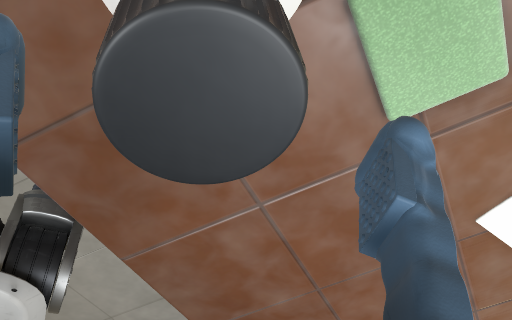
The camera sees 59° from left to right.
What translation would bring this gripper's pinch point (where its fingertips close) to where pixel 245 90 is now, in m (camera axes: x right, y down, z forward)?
(0.011, 0.004, -0.065)

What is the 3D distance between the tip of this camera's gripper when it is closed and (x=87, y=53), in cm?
19.5

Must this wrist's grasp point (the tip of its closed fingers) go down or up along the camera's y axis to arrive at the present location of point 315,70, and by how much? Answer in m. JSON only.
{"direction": "up", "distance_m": 0.048}

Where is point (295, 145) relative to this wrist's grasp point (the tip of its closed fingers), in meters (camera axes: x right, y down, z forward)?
(0.044, 0.003, 0.226)

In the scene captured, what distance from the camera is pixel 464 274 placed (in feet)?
1.631

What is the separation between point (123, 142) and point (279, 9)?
0.034 m

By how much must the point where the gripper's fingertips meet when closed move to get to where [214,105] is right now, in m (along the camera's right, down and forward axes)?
(0.006, 0.006, -0.063)

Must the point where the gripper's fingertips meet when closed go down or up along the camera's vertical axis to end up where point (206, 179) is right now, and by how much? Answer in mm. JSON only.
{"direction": "down", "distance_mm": 18}

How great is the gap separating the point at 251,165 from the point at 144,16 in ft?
0.101

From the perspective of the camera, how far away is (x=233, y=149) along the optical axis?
0.252 feet

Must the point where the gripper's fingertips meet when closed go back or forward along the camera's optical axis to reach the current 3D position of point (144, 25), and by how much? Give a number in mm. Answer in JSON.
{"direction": "back", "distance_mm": 73}

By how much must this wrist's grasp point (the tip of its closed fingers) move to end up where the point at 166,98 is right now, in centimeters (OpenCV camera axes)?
(-0.1, 0.6, -6.5)

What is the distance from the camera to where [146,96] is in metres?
0.069

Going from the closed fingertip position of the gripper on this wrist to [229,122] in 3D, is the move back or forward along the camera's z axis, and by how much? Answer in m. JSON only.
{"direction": "back", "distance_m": 0.061}

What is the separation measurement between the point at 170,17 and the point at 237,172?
0.030 m

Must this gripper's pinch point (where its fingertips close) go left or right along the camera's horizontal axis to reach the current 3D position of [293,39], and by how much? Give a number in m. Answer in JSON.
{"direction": "right", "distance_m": 0.019}

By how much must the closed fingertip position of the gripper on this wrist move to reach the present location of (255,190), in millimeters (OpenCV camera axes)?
(12, 41, 253)

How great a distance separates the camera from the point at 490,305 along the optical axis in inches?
21.42

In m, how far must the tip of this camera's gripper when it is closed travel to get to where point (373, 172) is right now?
0.052

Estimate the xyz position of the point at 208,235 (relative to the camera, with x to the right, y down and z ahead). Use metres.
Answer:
(-0.044, 0.070, 0.418)
